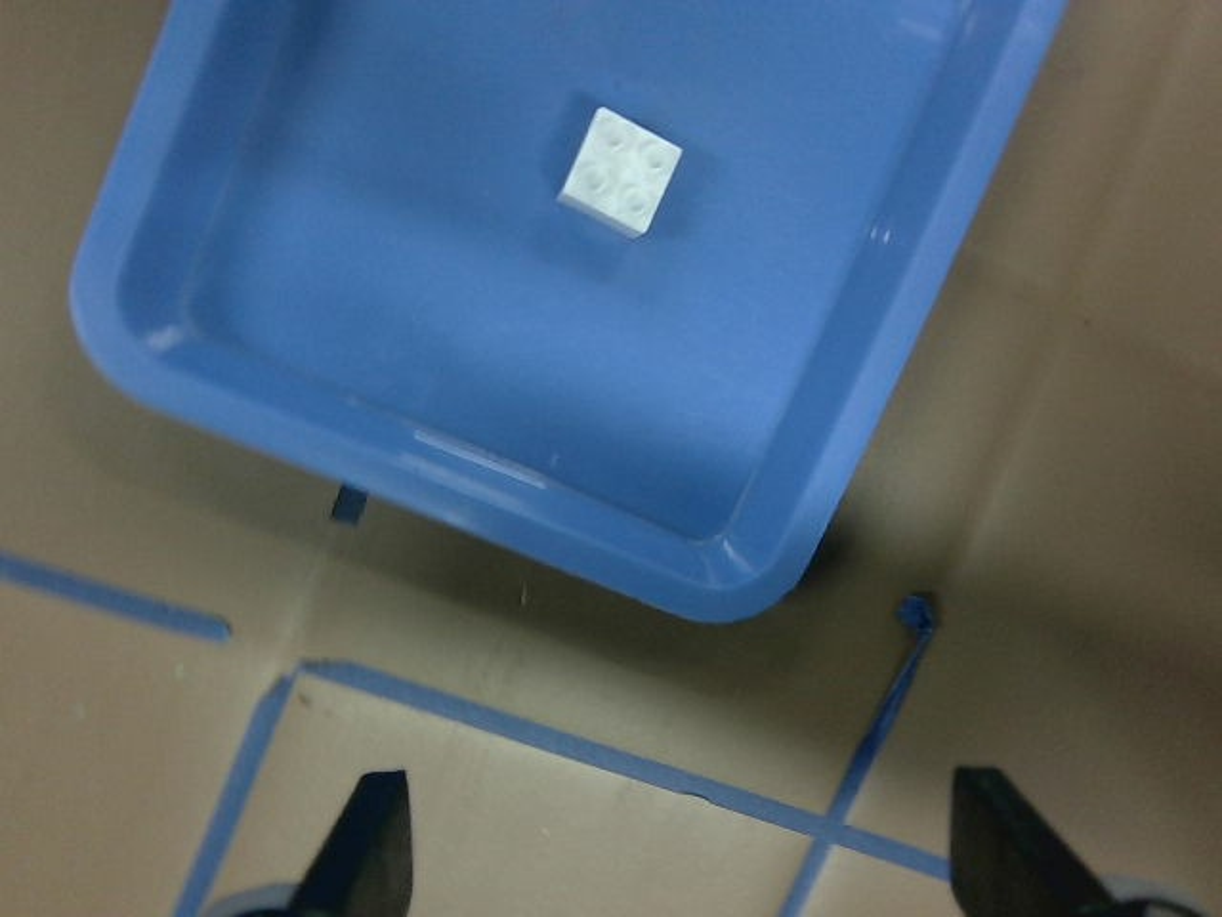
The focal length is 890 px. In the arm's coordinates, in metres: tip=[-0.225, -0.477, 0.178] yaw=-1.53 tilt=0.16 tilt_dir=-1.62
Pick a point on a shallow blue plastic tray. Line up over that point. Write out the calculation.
Shallow blue plastic tray: pixel (337, 272)
Spot straight below the gripper: (582, 569)
Offset right in the picture ~ -0.081 m
Offset up in the picture ~ 0.106 m
Picture right, in the arm's axes = (cos(yaw), sin(yaw)) = (cos(-1.53), sin(-1.53)) = (0.041, -0.999)
Picture up, in the arm's axes = (-sin(yaw), cos(yaw)) = (0.999, 0.041)
Move = offset right * picture right + offset up * picture up = -0.081 * (0.041, -0.999) + 0.106 * (0.999, 0.041) = (0.103, 0.085) m
New position = tip + move = (-0.225, -0.477) + (0.103, 0.085) = (-0.122, -0.392) m
Distance to move = sqrt(0.103**2 + 0.085**2) = 0.134 m
Already lined up (within 0.02 m)? 0.134 >= 0.02, so no
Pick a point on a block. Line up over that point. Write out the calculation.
Block: pixel (625, 163)
Spot straight below the gripper: (582, 569)
Offset right in the picture ~ 0.020 m
Offset up in the picture ~ 0.140 m
Picture right, in the arm's axes = (cos(yaw), sin(yaw)) = (cos(-1.53), sin(-1.53)) = (0.041, -0.999)
Picture up, in the arm's axes = (-sin(yaw), cos(yaw)) = (0.999, 0.041)
Move = offset right * picture right + offset up * picture up = 0.020 * (0.041, -0.999) + 0.140 * (0.999, 0.041) = (0.141, -0.014) m
New position = tip + move = (-0.225, -0.477) + (0.141, -0.014) = (-0.084, -0.491) m
Distance to move = sqrt(0.141**2 + (-0.014)**2) = 0.142 m
Already lined up (within 0.02 m)? 0.142 >= 0.02, so no
